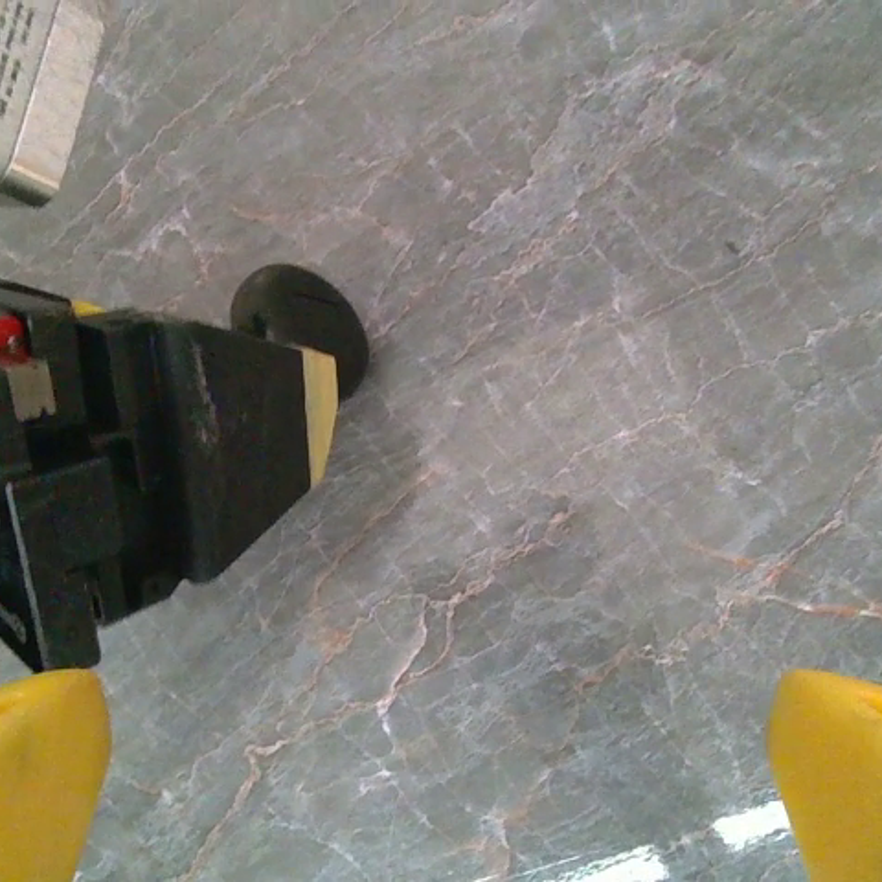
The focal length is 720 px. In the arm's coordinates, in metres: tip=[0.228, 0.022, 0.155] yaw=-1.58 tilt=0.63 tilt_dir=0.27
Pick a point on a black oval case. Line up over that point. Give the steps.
Black oval case: pixel (300, 316)
Going straight down, the gripper lands at: (522, 606)
Error right in the picture ≈ -0.063 m
Error up in the picture ≈ 0.088 m
Picture right, in the arm's axes = (cos(yaw), sin(yaw)) = (cos(-1.58), sin(-1.58)) = (-0.009, -1.000)
Picture up, in the arm's axes = (-sin(yaw), cos(yaw)) = (1.000, -0.009)
Move = error right · picture right + error up · picture up = -0.063 · (-0.009, -1.000) + 0.088 · (1.000, -0.009) = (0.089, 0.062) m
Goal = tip + move = (0.228, 0.022) + (0.089, 0.062) = (0.317, 0.084) m
Length of the move = √(0.089² + 0.062²) = 0.108 m
Lined up before the move (within 0.02 m)? 0.108 ≥ 0.02, so no
